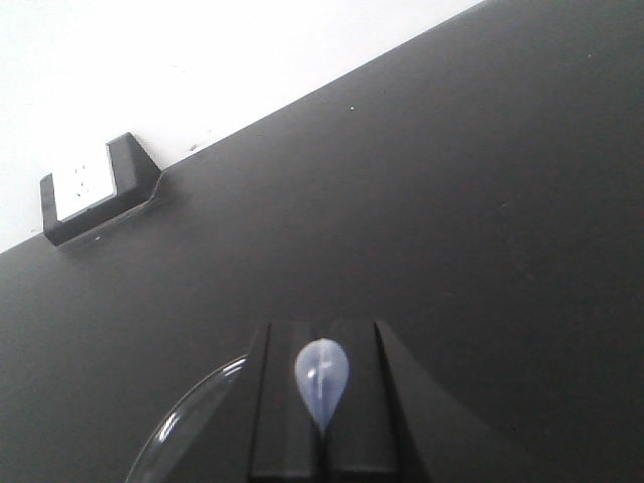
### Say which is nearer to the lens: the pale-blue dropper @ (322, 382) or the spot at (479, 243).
the pale-blue dropper @ (322, 382)

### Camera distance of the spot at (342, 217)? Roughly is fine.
about 38 centimetres

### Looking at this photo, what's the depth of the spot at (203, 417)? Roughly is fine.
about 23 centimetres

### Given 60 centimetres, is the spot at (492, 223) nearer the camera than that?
yes

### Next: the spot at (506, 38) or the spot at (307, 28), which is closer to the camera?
the spot at (506, 38)

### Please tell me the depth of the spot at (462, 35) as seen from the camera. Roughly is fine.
about 56 centimetres

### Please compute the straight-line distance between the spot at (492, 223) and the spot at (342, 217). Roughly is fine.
about 12 centimetres

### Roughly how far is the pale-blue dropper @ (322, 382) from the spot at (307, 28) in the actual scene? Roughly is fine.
about 59 centimetres

